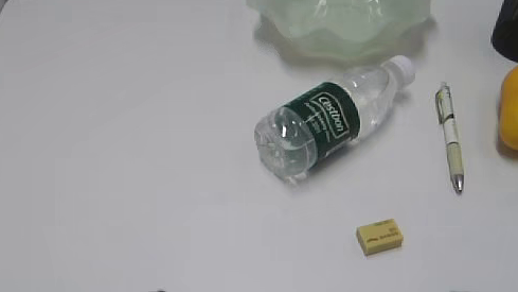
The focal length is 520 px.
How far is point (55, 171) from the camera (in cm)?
46.6
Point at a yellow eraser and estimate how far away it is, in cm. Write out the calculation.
Pixel: (380, 236)
Edge pixels: (359, 242), (399, 231)
Apparent span = √((399 − 359)² + (242 − 231)²) = 41 px
True span ≈ 3.3 cm
Depth = focal length × true span / apparent span = 520 × 3.3 / 41 = 41.9 cm
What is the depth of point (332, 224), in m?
0.432
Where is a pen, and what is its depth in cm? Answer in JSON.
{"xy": [444, 100], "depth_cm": 52.1}
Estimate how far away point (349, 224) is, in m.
0.432
